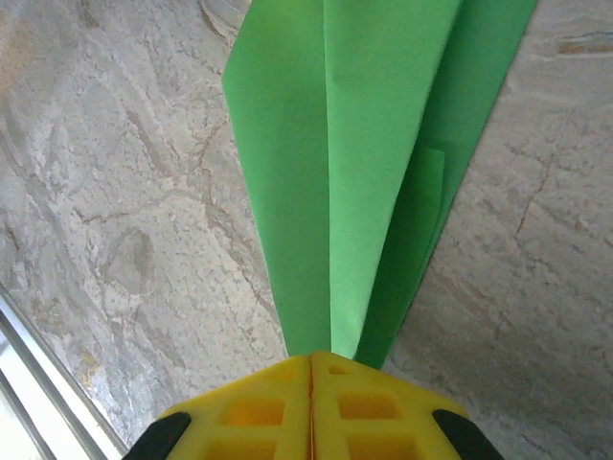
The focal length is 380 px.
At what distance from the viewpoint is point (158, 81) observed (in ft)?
0.543

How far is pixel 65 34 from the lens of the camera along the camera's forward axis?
21.1 cm

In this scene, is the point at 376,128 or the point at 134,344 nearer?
the point at 376,128

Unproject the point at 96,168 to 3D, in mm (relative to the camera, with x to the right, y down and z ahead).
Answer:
(-107, -31, 187)

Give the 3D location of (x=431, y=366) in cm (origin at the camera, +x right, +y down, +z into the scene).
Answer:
(3.3, 3.6, 10.0)

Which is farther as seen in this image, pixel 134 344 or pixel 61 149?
pixel 61 149

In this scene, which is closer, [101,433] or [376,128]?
[376,128]

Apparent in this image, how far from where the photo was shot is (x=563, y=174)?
87mm

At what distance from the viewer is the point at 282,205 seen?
122mm

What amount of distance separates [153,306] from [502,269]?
0.133 metres

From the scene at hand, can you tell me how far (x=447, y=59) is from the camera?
0.097 meters

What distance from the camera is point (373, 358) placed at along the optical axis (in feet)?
0.346

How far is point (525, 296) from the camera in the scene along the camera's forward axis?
90 mm

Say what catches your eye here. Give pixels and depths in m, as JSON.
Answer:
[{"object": "paper", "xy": [354, 144], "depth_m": 0.108}]

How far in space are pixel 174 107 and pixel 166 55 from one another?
2.6 centimetres

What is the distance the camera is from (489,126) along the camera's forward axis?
0.096 meters

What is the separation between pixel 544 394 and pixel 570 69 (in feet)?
0.252

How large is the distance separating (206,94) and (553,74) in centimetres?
11.8
